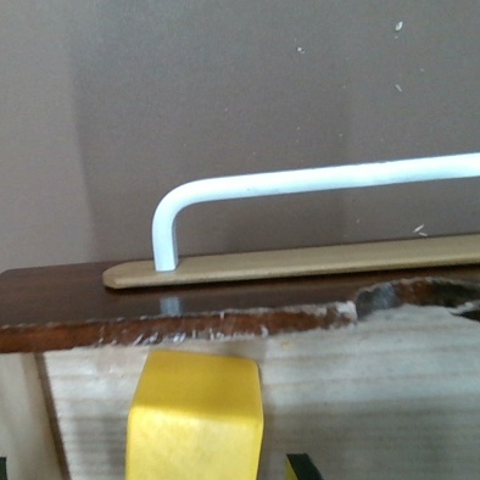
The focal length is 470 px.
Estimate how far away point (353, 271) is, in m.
0.150
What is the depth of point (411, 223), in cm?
29.4
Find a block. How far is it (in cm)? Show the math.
Location: (195, 420)
Endpoints: (128, 428), (260, 443)
Apparent size = sqrt((260 - 128)^2 + (443 - 428)^2) = 133 px
Actual size: about 4.6 cm
Depth = focal length * actual size / apparent size = 470 * 4.6 / 133 = 16.3 cm
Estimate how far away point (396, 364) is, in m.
0.201
